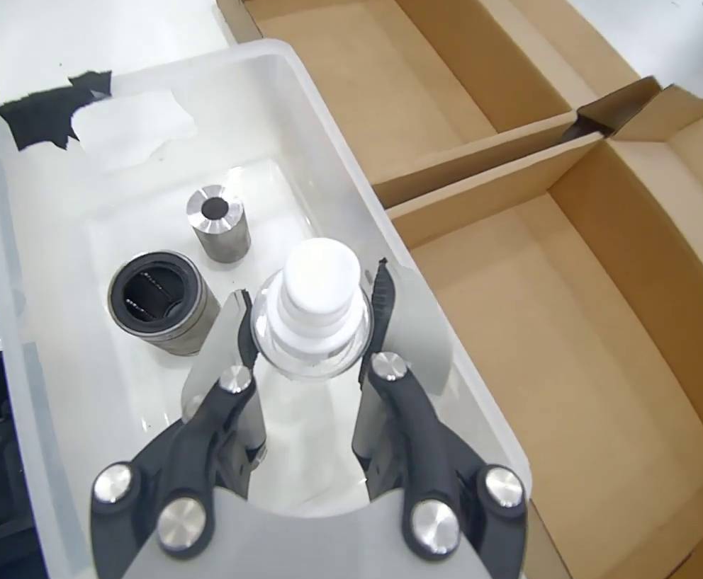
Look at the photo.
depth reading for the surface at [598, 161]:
11.1 inches
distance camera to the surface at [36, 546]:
16.6 inches
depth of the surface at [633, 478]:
9.9 inches
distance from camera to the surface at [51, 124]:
7.2 inches
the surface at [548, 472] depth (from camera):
9.6 inches
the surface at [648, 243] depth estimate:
10.7 inches
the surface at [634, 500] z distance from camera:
9.7 inches
